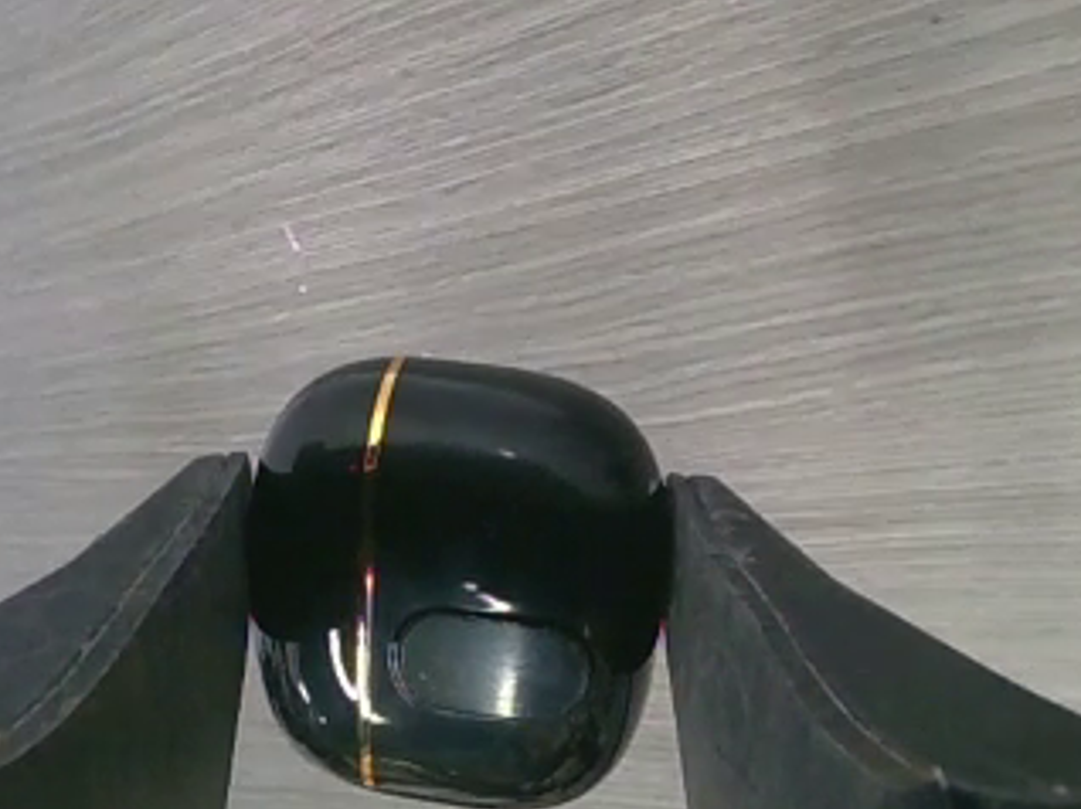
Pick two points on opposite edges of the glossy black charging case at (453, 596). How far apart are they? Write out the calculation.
Physical size ≈ 4.7 cm
Opposite edges: (431, 797), (479, 368)
Size in pixels = √((479 - 431)² + (797 - 368)²) = 432 px
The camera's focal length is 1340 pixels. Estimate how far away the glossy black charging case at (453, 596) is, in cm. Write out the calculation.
Depth = focal length × physical size / size in pixels = 1340 × 4.7 / 432 = 14.6 cm
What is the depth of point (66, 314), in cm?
52.4
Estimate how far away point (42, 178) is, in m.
0.519
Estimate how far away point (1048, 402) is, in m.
0.306
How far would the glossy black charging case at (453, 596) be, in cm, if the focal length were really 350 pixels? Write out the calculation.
Depth = focal length × physical size / size in pixels = 350 × 4.7 / 432 = 3.8 cm
